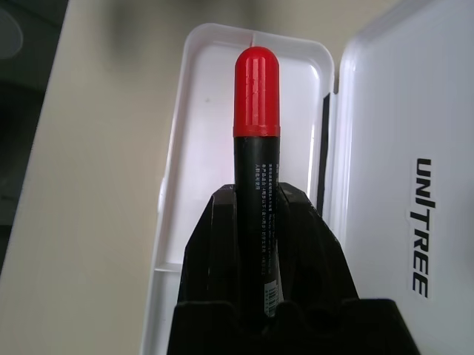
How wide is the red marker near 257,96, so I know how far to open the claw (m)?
0.015 m
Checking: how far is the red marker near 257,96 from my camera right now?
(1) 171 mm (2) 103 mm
2
